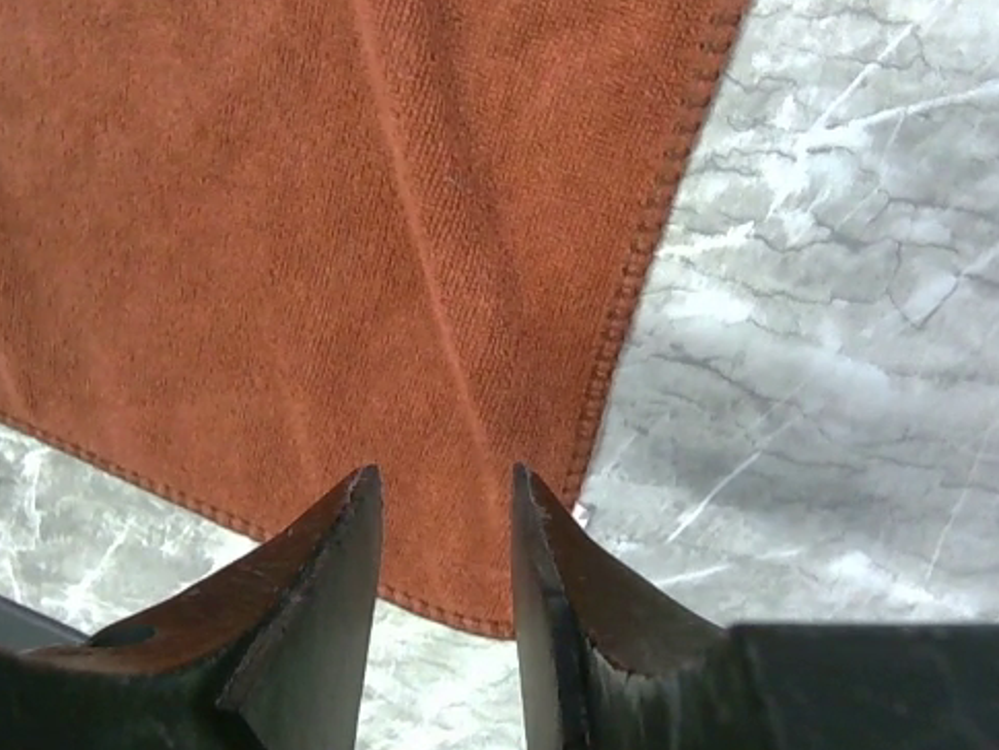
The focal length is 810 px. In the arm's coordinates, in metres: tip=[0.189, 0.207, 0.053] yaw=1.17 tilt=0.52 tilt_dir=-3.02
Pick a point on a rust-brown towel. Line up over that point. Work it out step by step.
Rust-brown towel: pixel (252, 198)
Spot straight below the gripper: (499, 398)
Error right in the image ≈ -0.056 m
Error up in the image ≈ 0.043 m
Image right, in the arm's axes = (cos(yaw), sin(yaw)) = (cos(1.17), sin(1.17)) = (0.390, 0.921)
Image up, in the arm's axes = (-sin(yaw), cos(yaw)) = (-0.921, 0.390)
Move = error right × image right + error up × image up = -0.056 × (0.390, 0.921) + 0.043 × (-0.921, 0.390) = (-0.061, -0.035) m
New position = tip + move = (0.189, 0.207) + (-0.061, -0.035) = (0.128, 0.172) m
Distance to move = √((-0.061)² + (-0.035)²) = 0.070 m
Lined up before moving (within 0.02 m)? 0.070 ≥ 0.02, so no
